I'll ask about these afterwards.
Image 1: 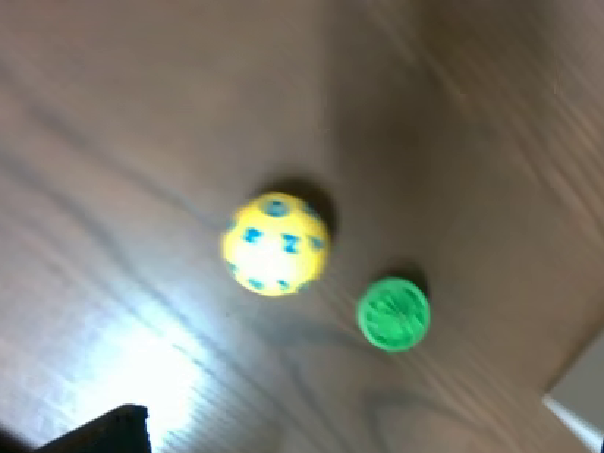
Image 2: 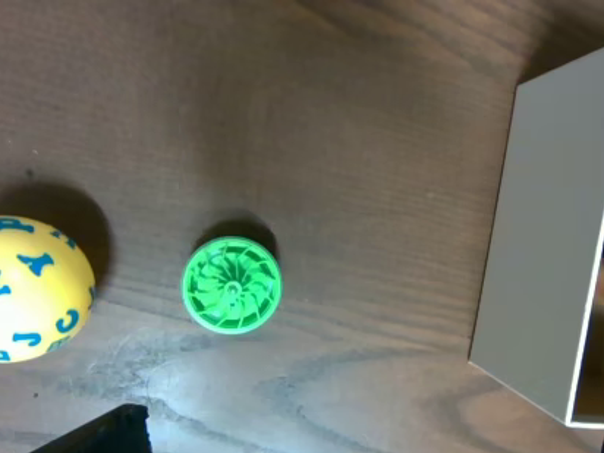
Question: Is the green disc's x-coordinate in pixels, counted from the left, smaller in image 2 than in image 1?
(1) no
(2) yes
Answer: (2) yes

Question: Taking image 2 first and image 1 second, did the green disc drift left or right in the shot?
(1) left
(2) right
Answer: (2) right

